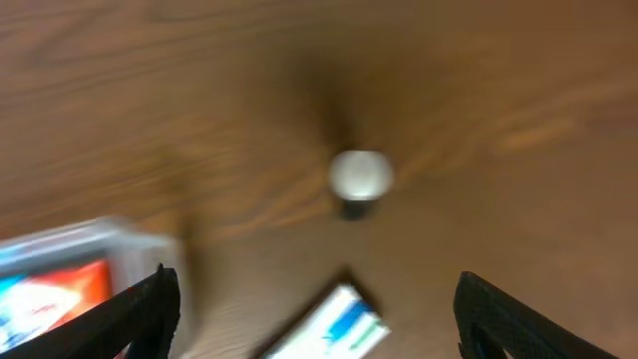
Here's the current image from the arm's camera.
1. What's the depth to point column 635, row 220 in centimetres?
29.9 centimetres
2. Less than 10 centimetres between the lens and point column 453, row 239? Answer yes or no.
no
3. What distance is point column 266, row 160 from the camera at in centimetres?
31.6 centimetres
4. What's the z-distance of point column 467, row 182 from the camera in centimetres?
30.8 centimetres
